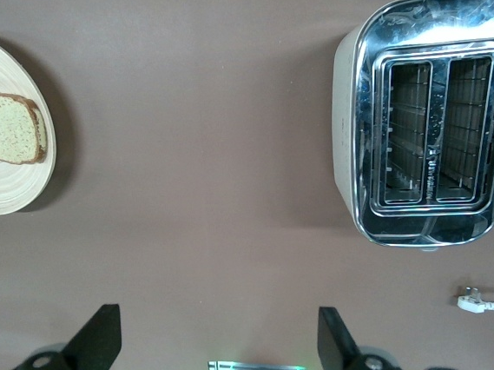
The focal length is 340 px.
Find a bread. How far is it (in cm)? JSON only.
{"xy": [5, 122], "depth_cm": 52.4}
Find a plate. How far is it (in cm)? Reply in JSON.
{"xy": [0, 188], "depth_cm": 58.0}
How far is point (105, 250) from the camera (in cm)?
62.7
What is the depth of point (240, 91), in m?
0.511
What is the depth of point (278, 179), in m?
0.548
